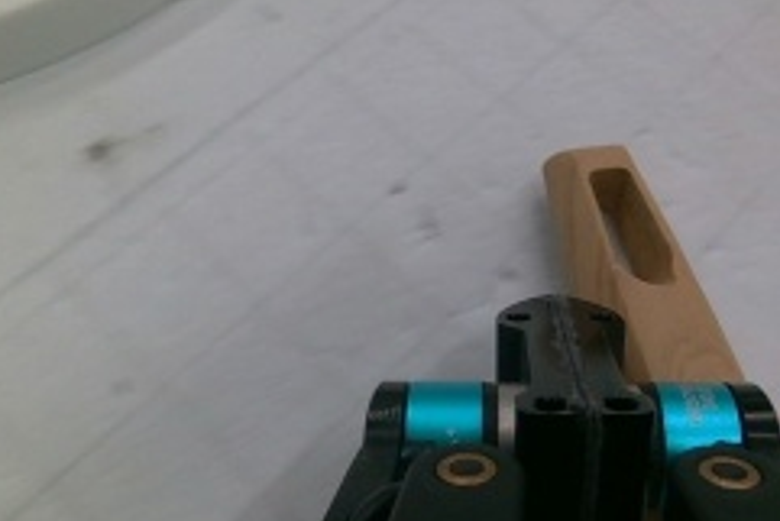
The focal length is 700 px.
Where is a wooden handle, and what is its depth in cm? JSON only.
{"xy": [694, 347], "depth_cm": 9.0}
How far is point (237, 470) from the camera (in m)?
0.102
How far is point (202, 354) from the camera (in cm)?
10.8
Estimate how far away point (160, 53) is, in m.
0.129
